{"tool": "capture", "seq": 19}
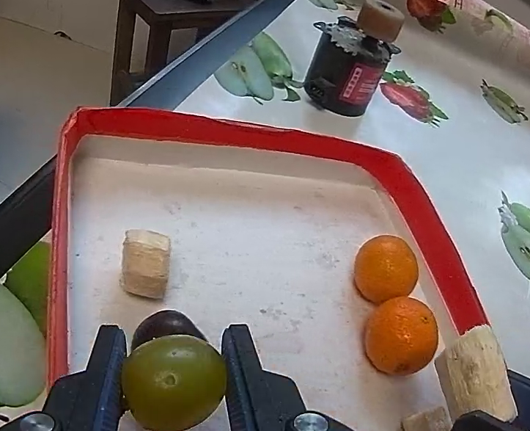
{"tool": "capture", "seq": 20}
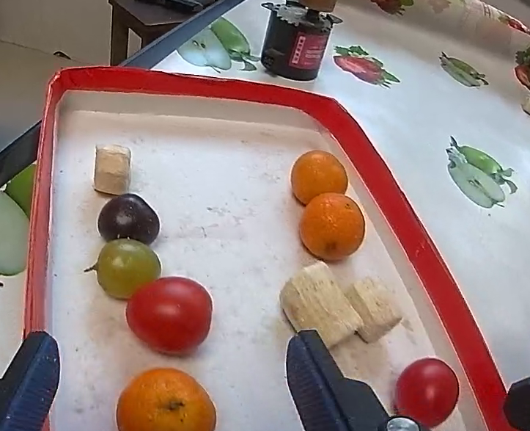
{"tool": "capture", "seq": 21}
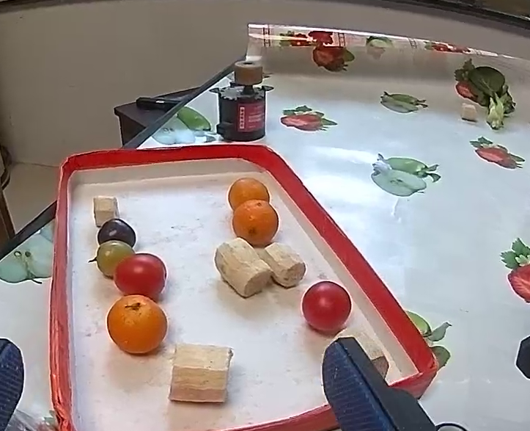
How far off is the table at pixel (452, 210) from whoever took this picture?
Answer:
about 16.9 inches
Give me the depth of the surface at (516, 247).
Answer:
about 15.1 inches
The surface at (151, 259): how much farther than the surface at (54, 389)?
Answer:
about 4.0 inches
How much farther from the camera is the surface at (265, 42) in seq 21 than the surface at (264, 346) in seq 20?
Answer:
20.1 inches
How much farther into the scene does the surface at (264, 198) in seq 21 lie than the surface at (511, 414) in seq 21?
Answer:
about 5.8 inches
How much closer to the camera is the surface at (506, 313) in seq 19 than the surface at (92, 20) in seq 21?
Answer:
53.3 inches
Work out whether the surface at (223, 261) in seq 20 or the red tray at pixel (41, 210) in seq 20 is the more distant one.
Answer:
the surface at (223, 261) in seq 20
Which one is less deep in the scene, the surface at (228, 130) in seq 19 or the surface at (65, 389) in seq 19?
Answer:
the surface at (65, 389) in seq 19
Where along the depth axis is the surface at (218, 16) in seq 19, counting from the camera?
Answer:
about 43.9 inches
